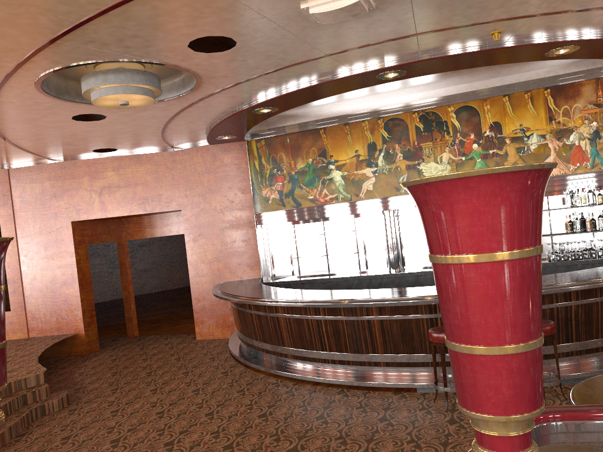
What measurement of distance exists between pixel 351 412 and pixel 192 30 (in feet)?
12.6

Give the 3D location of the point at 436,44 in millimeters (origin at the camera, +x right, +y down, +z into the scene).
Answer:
(1369, -1922, 5312)

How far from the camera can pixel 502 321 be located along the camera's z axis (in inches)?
49.1

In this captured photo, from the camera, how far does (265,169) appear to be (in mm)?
9415

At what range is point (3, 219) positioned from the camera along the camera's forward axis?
9644mm

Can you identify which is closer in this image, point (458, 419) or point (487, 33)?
point (458, 419)

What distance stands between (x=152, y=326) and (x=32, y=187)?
422 centimetres

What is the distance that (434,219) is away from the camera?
130cm

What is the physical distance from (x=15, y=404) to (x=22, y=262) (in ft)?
13.9

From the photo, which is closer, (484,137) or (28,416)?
(28,416)

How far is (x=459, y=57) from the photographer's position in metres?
5.64

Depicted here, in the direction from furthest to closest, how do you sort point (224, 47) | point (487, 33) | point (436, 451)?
point (224, 47) > point (487, 33) > point (436, 451)

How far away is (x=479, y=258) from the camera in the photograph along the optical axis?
1.24m

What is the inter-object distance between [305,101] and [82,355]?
6258 millimetres

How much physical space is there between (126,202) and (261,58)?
5438 mm

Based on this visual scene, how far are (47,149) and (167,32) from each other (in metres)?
5.29

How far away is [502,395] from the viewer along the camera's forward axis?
1268 millimetres

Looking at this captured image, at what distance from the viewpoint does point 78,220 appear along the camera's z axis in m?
9.65

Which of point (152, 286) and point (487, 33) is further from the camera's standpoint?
point (152, 286)

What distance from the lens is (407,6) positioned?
4.26 meters

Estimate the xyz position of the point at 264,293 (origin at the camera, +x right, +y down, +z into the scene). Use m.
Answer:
(-0.51, 0.83, 7.12)

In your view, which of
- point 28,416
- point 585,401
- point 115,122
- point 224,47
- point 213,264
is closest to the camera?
point 585,401

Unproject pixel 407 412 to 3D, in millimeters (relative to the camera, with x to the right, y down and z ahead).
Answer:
(1028, 1748, 5079)
